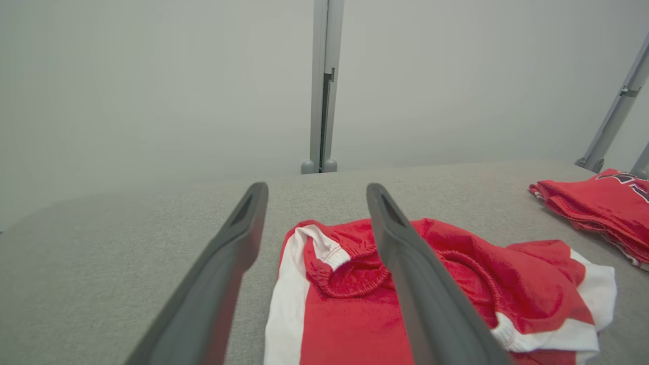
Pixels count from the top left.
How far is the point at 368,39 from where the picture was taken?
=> Depth: 62.7 centimetres.
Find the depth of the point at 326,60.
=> 64.3 centimetres, roughly.
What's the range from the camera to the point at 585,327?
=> 18.4 centimetres, roughly.
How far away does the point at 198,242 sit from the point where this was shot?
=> Maybe 30.7 centimetres.
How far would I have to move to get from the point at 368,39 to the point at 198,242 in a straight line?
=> About 58.8 centimetres.
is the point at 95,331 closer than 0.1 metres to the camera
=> no
